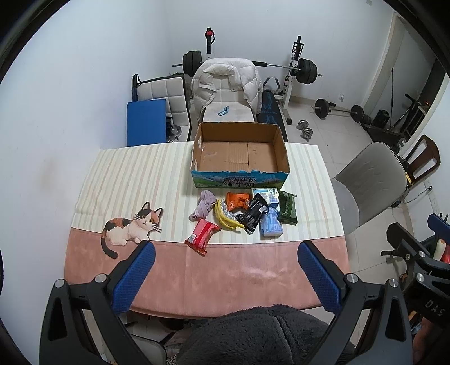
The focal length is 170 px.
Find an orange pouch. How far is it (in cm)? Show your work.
Position in the image: (238, 199)
Opposite edges: (225, 201), (249, 202)
Apparent span = √((249 − 225)² + (202 − 201)²) = 24 px
Real span ≈ 8.3 cm
Depth = focal length × real span ÷ apparent span = 170 × 8.3 ÷ 24 = 58.8 cm
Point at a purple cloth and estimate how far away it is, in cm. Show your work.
Position in the image: (203, 206)
Opposite edges: (196, 220), (211, 192)
Apparent span = √((211 − 196)² + (220 − 192)²) = 32 px
Real span ≈ 10.9 cm
Depth = focal length × real span ÷ apparent span = 170 × 10.9 ÷ 32 = 57.9 cm
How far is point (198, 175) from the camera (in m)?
0.568
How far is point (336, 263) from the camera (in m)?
0.489
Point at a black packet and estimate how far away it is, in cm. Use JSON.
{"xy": [253, 213], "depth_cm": 55.0}
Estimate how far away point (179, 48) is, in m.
1.433
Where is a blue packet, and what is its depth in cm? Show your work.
Position in the image: (270, 223)
Opposite edges: (270, 207), (272, 237)
Apparent span = √((272 − 270)² + (237 − 207)²) = 30 px
Real span ≈ 10.0 cm
Depth = focal length × real span ÷ apparent span = 170 × 10.0 ÷ 30 = 56.7 cm
